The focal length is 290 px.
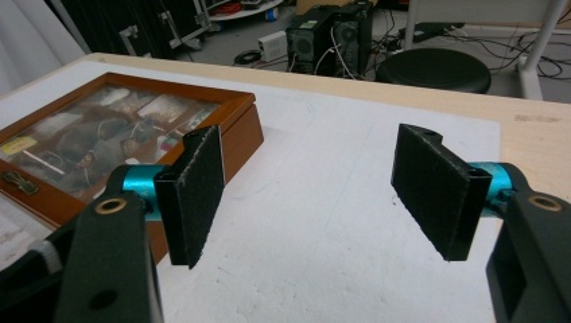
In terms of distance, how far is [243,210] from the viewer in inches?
10.83

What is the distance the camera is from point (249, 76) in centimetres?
51.2

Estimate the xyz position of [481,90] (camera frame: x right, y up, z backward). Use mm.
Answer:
(522, 187, -774)

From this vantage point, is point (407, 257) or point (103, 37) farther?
point (103, 37)

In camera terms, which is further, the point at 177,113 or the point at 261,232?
the point at 177,113

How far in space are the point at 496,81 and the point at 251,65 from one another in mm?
1511

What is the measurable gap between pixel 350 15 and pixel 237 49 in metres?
1.11

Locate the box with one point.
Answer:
[101, 144]

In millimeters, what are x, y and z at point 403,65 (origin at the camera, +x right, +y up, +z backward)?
(359, 292, -888)

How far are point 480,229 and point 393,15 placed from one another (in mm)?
2514

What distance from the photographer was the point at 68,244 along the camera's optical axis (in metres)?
0.07

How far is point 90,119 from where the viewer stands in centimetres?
33.8

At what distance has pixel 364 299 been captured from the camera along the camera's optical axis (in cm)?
20.1

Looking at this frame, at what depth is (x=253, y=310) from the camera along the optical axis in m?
0.21

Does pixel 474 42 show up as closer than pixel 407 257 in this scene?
No

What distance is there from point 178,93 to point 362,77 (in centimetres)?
152.1

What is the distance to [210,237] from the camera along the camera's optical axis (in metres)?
0.26

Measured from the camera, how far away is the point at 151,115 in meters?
0.33
